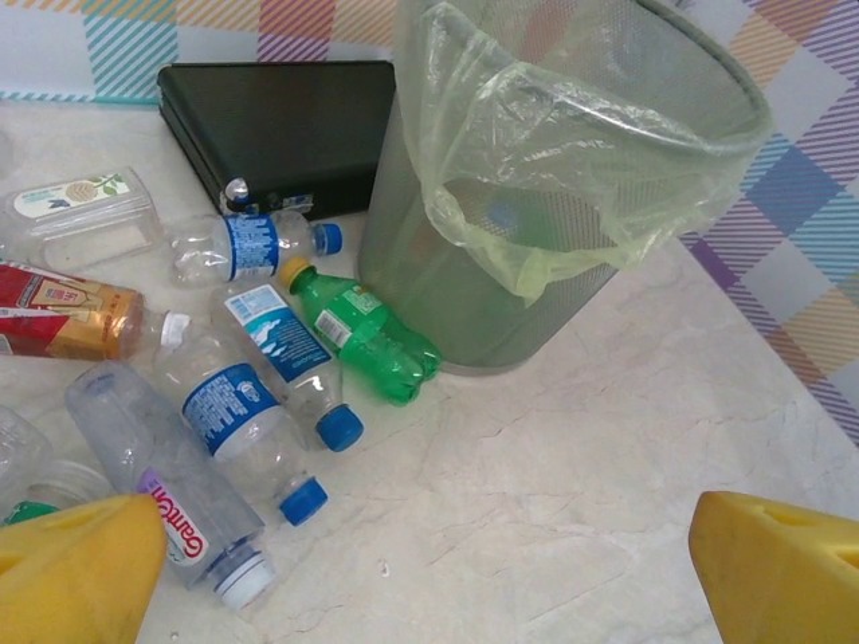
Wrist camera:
> What direction, left or right, puts the gripper in line with the red-labelled bottle at pixel (61, 313)? Answer in a sentence.
For alignment with the red-labelled bottle at pixel (61, 313), the direction of travel is left.
> How much more forward travel do the fingers need to be level with the red-labelled bottle at pixel (61, 313), in inches? Answer in a sentence.
The forward distance from the fingertips along the approach axis to the red-labelled bottle at pixel (61, 313) is 10.0 in.
